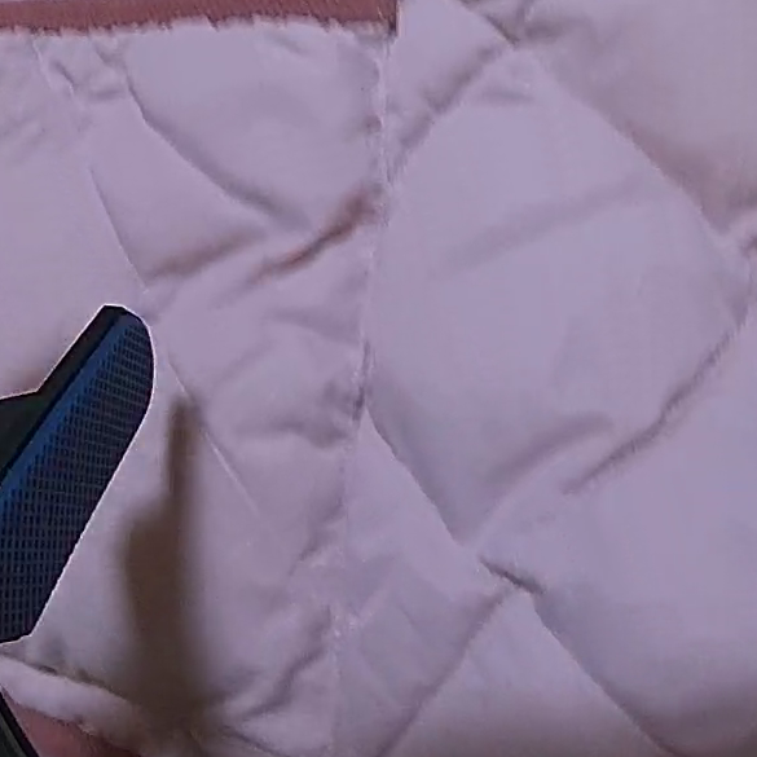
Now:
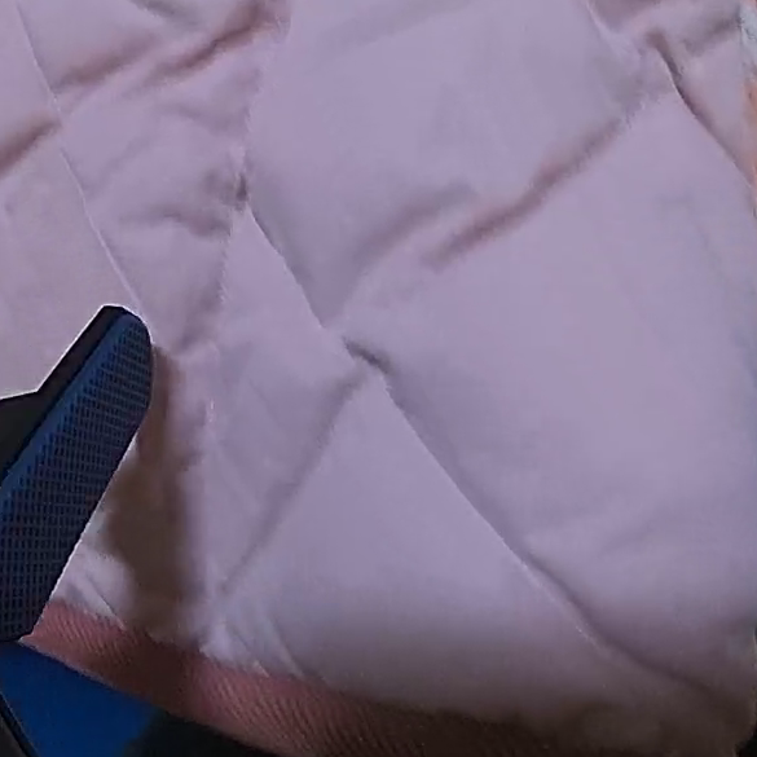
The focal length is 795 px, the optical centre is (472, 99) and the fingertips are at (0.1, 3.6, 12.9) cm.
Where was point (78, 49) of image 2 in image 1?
[168, 237]
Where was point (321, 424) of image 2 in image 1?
[463, 636]
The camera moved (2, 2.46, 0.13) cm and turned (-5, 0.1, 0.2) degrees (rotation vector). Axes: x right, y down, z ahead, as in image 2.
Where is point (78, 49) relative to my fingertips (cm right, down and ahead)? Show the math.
Same point in image 1: (168, 237)
Lens distortion: too large to triangulate
Estimated depth ≈ 14.7 cm
Right of the camera ≈ -8.0 cm
Down from the camera ≈ -1.0 cm
Offset = (right, down, depth) - fingertips = (-8.0, -1.0, 14.7) - (0.1, 3.6, 12.9) = (-8.1, -4.6, 1.8) cm
Between the fingers? no
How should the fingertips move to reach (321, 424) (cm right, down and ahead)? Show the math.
Same point in image 1: (463, 636)
Lens distortion: significant, but it mostly cancels in the depth
With the camera's turn undone = (463, 636) rotated by (5, -0.1, -0.2) degrees = (464, 540)
Disparity in x = 464 - 321 = 143 px
Pixels from centre = 464 - 472 = -8 px
Depth = (focal length · move right - pixels from centre · move ahead) / disparity = (795 · 2 - (-8) · 0.13) / 143 = (1590 - (-1.04)) / 143 = 1591.04 / 143 = 11.1 cm
Right of the camera ≈ -2.3 cm
Down from the camera ≈ 4.9 cm
Offset = (right, down, depth) - fingertips = (-2.3, 4.9, 11.1) - (0.1, 3.6, 12.9) = (-2.4, 1.3, -1.8) cm
Between the fingers? maybe
